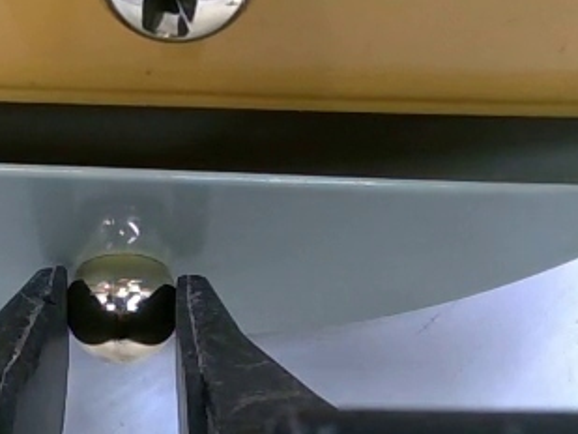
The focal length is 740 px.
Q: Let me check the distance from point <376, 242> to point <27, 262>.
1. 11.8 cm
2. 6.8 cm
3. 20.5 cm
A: 2
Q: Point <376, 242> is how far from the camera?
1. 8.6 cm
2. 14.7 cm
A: 2
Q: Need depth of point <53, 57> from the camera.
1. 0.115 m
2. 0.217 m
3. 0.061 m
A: 1
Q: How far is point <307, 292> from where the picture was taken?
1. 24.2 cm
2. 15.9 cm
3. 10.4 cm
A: 2
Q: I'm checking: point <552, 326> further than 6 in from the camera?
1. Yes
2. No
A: 1
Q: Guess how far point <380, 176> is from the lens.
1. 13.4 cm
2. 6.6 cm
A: 1
